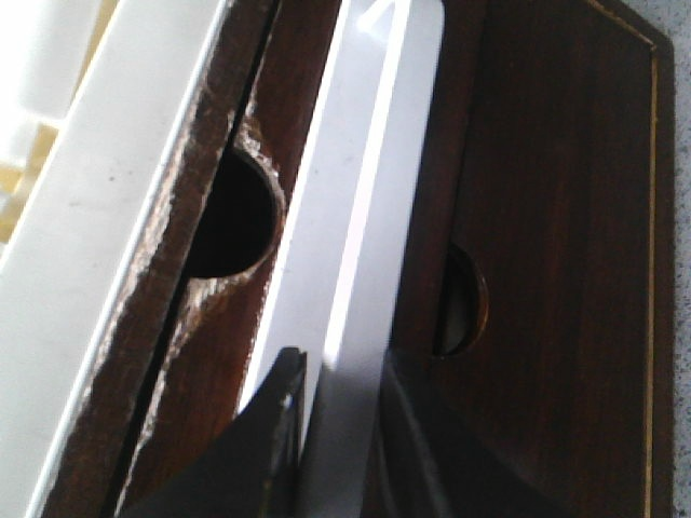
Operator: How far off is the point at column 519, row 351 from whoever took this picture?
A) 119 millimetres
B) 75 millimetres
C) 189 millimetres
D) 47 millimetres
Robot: C) 189 millimetres
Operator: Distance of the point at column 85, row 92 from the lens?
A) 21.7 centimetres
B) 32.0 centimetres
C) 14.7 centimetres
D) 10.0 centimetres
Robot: C) 14.7 centimetres
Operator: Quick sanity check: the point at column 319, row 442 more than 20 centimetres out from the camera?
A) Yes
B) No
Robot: B) No
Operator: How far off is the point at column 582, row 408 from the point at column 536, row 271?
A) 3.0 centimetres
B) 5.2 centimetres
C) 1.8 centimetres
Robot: B) 5.2 centimetres
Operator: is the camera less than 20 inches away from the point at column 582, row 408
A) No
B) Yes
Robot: B) Yes
